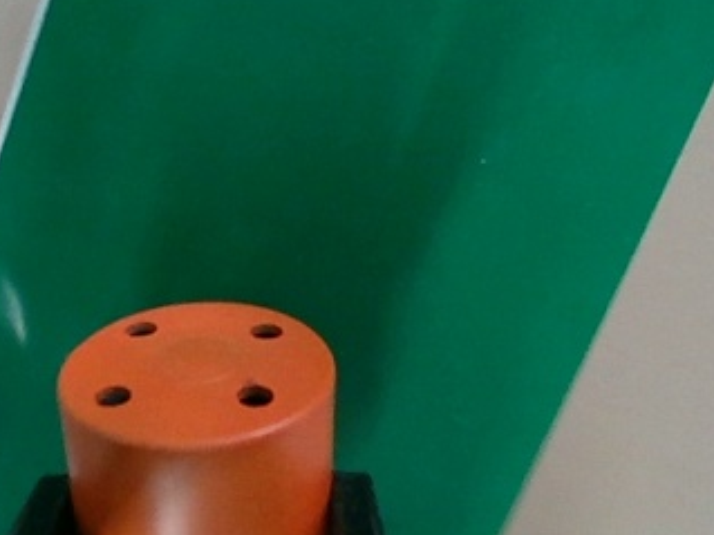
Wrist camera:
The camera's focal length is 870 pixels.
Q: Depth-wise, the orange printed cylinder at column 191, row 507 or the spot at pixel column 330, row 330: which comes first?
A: orange printed cylinder at column 191, row 507
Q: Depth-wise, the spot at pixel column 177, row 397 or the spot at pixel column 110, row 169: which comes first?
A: spot at pixel column 177, row 397
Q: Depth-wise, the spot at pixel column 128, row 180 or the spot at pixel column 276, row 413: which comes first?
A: spot at pixel column 276, row 413
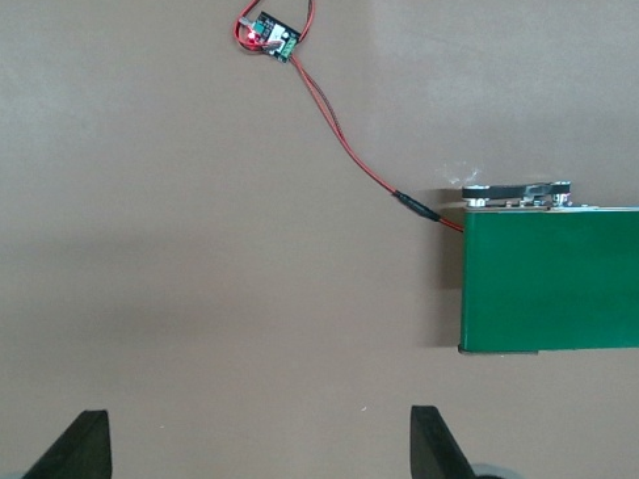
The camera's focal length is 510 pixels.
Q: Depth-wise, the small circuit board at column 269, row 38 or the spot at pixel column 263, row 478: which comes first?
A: small circuit board at column 269, row 38
